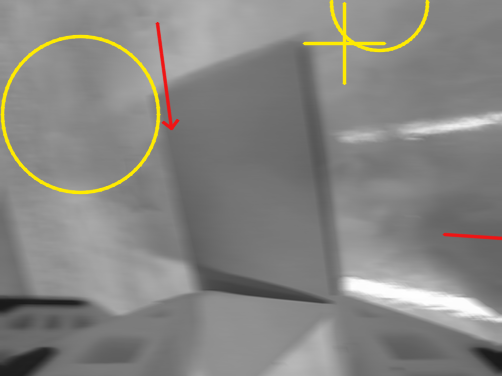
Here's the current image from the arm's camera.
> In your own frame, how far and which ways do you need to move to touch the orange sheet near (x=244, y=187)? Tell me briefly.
Approximately 0.8 centimeters left, 0.5 centimeters up and 6.6 centimeters forward.
